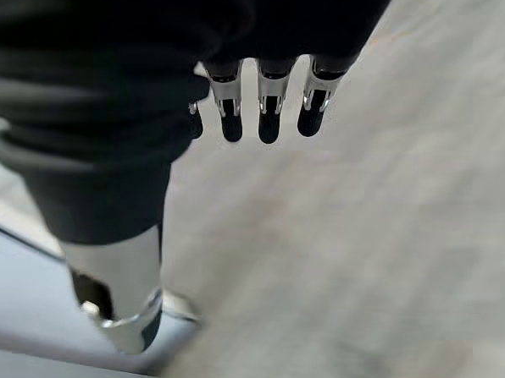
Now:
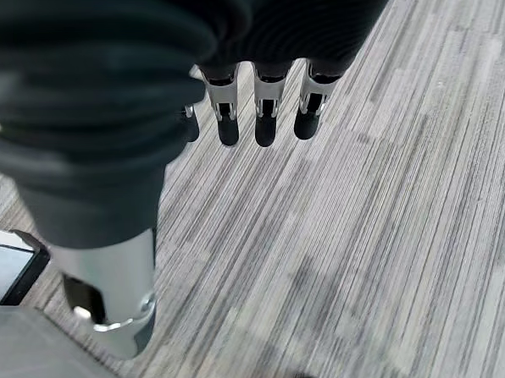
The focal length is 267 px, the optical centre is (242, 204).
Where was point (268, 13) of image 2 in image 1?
on the gripper
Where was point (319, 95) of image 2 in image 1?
on the gripper
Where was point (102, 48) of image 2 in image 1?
on the gripper
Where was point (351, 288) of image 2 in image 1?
out of view
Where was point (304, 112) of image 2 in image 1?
on the gripper
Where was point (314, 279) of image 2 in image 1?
out of view
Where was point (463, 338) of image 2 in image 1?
out of view
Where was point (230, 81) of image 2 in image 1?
on the gripper
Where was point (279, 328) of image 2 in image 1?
out of view
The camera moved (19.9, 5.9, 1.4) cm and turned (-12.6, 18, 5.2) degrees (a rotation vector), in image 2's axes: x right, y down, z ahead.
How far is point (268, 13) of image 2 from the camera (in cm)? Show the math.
In image 1: it moves with the camera, so can't triangulate
Depth by eye: about 6.1 cm
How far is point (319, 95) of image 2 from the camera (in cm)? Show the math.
In image 1: it moves with the camera, so can't triangulate
Depth by eye: about 14.5 cm
